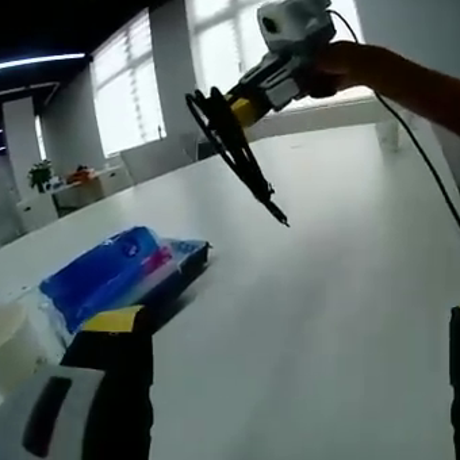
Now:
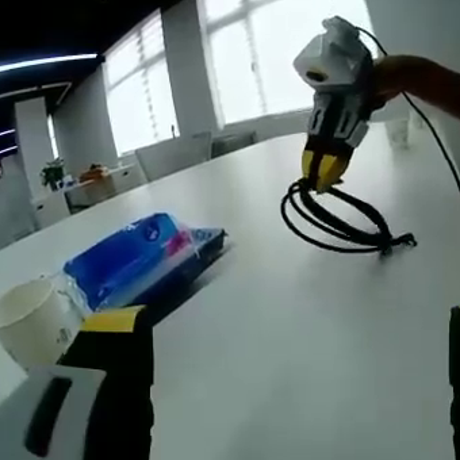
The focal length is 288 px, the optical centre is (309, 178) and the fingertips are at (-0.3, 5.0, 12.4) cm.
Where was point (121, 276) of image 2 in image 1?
[99, 296]
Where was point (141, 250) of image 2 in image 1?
[120, 268]
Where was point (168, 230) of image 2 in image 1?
[148, 245]
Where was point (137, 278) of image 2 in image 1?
[117, 297]
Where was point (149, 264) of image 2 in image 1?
[129, 282]
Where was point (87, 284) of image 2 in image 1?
[64, 305]
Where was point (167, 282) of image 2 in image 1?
[148, 300]
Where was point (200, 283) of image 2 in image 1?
[186, 299]
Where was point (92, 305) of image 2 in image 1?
[71, 327]
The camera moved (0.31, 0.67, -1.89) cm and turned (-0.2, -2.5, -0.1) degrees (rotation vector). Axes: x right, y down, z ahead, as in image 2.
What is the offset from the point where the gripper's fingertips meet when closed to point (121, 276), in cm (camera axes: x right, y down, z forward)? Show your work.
In image 1: (99, 296)
Lens distortion: too large to triangulate
Depth ≈ 21.3 cm
Right of the camera ≈ -17.5 cm
Down from the camera ≈ 9.1 cm
Offset = (right, down, depth) − fingertips = (-17.5, 9.1, 21.3) − (-0.3, 5.0, 12.4) = (-17.2, 4.1, 8.9) cm
Is that point where the fingertips would close? no
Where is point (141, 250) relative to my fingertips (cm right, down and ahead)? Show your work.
In image 1: (120, 268)
Lens distortion: noticeable, but triangulation still works here
With the camera's turn undone = (120, 268) rotated by (0.2, 2.5, 0.1) degrees = (138, 264)
Disparity in y = 264 − 250 = 14 px
Pixels from centre = 264 − 178 = 86 px
Depth = (focal length × move down − pixels from centre × move ahead) ÷ disparity = (288 × 0.67 − 86 × (-1.89)) ÷ 14 = (192.96 − (-162.54)) ÷ 14 = 355.5 ÷ 14 = 25.4 cm
Right of the camera ≈ -17.4 cm
Down from the camera ≈ 7.5 cm
Offset = (right, down, depth) − fingertips = (-17.4, 7.5, 25.4) − (-0.3, 5.0, 12.4) = (-17.1, 2.5, 13.0) cm
Is that point where the fingertips would close? no
